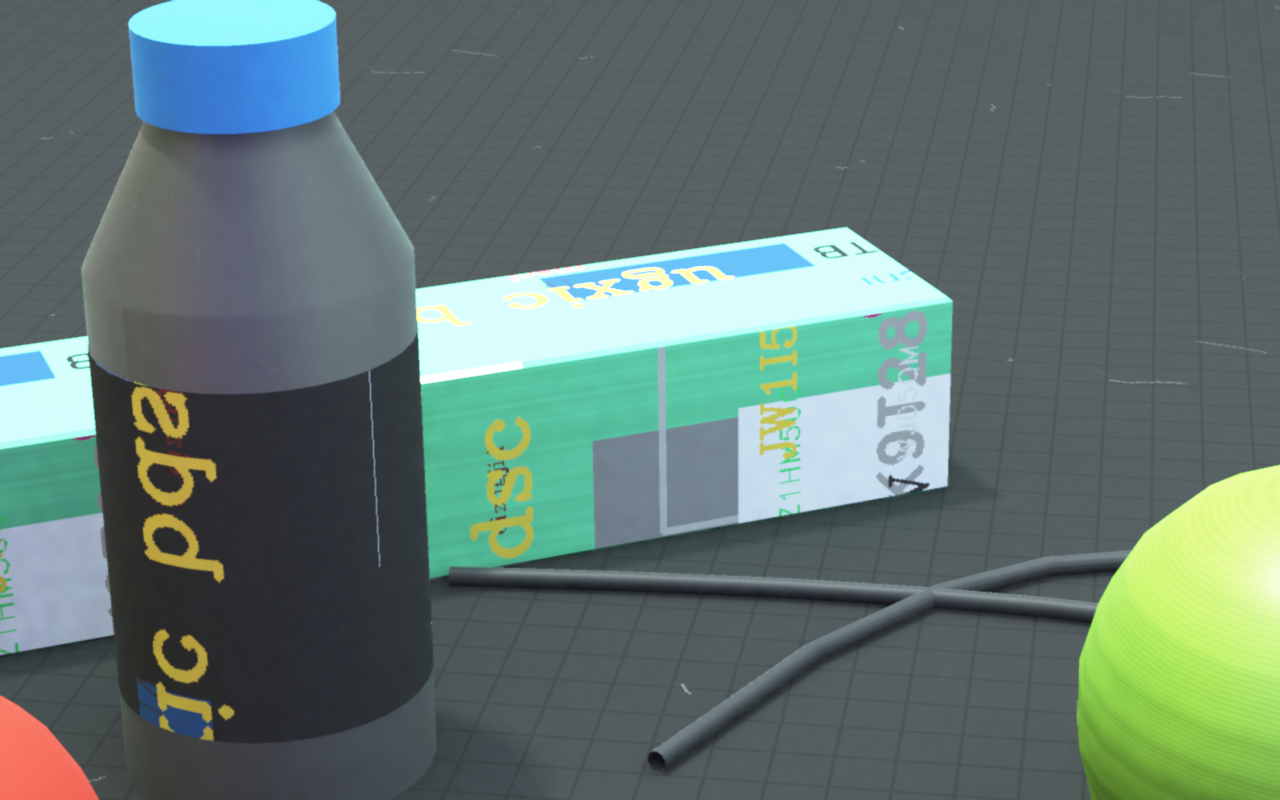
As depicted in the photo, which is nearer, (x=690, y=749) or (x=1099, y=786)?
(x=1099, y=786)

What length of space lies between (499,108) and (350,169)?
38.3 centimetres

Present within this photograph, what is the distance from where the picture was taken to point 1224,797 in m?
0.38

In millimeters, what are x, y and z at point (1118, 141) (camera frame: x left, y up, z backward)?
(-127, 68, -773)

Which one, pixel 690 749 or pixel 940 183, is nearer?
pixel 690 749

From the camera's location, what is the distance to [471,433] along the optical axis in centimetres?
52.1

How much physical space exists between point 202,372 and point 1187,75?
47.3 centimetres

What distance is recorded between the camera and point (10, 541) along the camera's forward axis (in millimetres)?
496

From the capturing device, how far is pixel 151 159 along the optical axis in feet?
1.39

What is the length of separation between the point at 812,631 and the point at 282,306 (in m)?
0.13

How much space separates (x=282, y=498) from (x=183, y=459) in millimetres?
15

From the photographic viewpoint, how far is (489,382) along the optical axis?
1.702 ft

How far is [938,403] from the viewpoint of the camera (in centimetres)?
55.6

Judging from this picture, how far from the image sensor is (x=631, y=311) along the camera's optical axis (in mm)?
544

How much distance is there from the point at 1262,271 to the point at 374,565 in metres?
0.30

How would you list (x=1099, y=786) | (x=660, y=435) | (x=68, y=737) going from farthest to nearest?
(x=660, y=435) > (x=68, y=737) > (x=1099, y=786)

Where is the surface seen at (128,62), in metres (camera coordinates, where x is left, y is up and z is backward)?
(0.151, 0.099, -0.860)

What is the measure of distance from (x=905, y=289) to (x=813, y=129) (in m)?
0.24

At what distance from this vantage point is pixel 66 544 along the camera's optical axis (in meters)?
0.50

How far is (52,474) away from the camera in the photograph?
0.49m

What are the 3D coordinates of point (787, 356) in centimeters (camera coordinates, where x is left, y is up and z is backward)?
(-2.7, 0.8, -54.0)

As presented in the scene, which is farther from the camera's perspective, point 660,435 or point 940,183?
point 940,183

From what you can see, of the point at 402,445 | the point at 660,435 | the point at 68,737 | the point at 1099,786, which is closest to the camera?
the point at 1099,786
